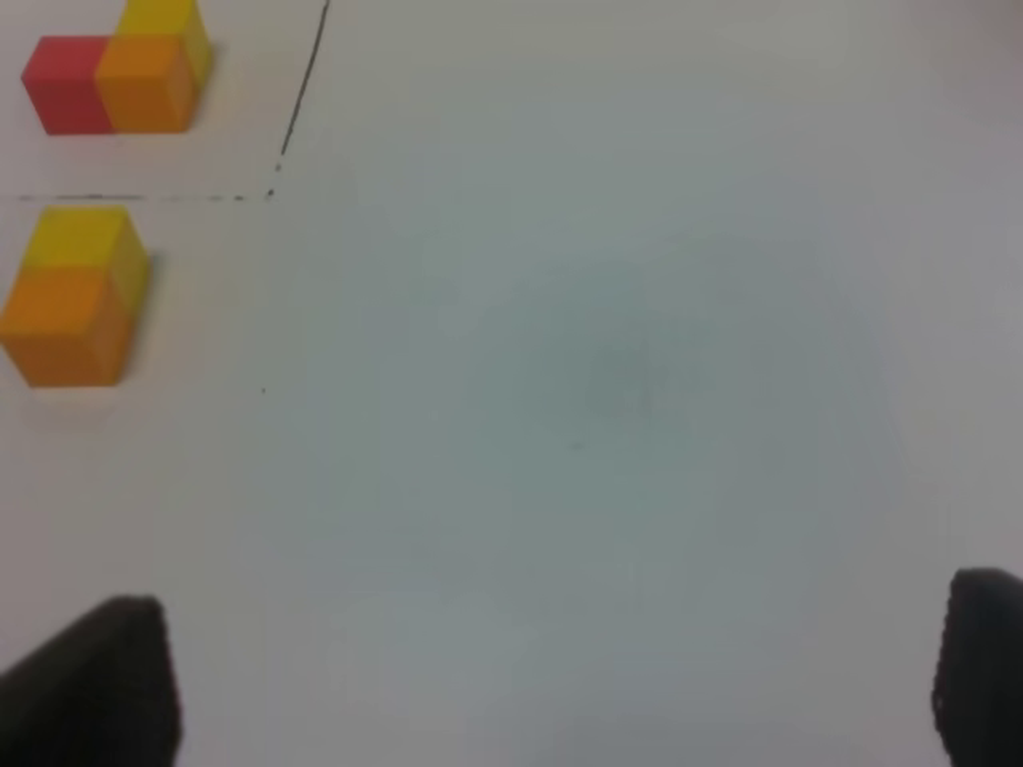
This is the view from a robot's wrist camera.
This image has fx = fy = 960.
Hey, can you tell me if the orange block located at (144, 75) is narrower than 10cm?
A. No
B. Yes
B.
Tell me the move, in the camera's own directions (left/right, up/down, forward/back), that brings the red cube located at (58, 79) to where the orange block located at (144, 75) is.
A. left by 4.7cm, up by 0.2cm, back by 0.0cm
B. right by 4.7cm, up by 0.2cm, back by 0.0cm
B.
